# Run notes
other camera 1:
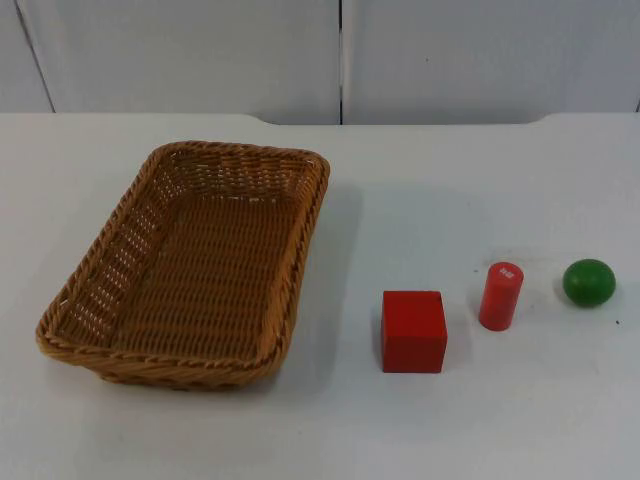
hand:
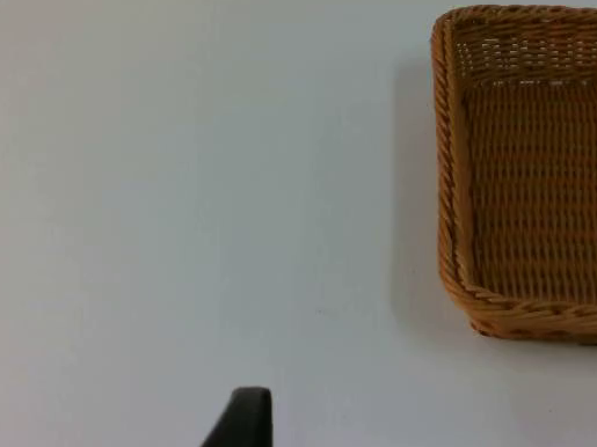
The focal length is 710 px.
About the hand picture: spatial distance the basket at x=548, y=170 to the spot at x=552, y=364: 15.4 centimetres
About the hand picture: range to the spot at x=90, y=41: 66.2 centimetres
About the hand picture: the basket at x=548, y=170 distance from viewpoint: 52.4 centimetres
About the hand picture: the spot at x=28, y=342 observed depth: 45.2 centimetres
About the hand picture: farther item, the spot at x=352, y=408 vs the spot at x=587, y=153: the spot at x=587, y=153
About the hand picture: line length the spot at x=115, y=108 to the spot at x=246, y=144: 12.1 centimetres
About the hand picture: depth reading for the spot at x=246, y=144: 56.8 centimetres
